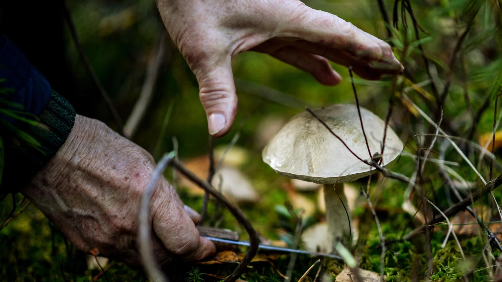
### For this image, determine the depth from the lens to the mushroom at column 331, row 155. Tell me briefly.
Roughly 277 mm from the viewpoint.

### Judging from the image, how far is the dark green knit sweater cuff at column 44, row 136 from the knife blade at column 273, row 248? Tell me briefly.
179 mm

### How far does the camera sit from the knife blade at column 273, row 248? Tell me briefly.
Depth: 325 mm.

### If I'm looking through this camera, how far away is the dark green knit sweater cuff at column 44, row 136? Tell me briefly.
Depth: 282 mm.

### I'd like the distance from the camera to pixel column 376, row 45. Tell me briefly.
Pixel column 376, row 45 sits about 291 mm away.

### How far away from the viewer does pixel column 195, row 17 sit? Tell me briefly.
About 278 mm.

